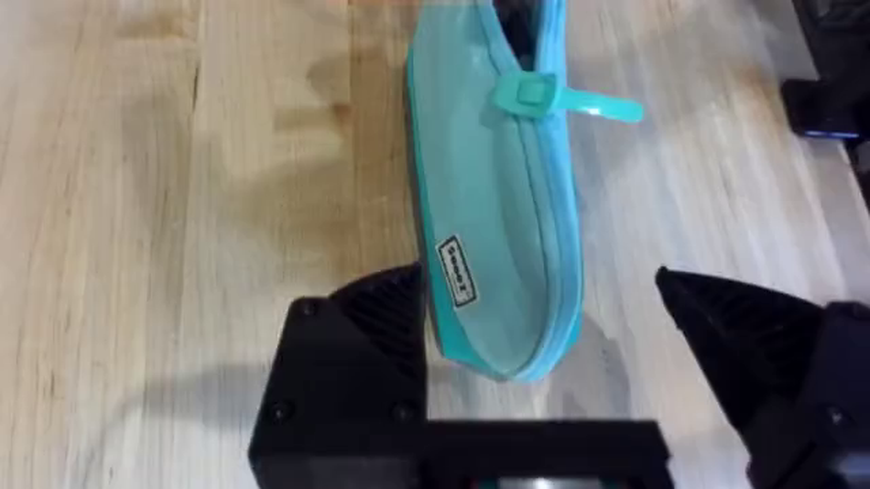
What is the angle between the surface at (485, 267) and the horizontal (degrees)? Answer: 63
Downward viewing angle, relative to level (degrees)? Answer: 69
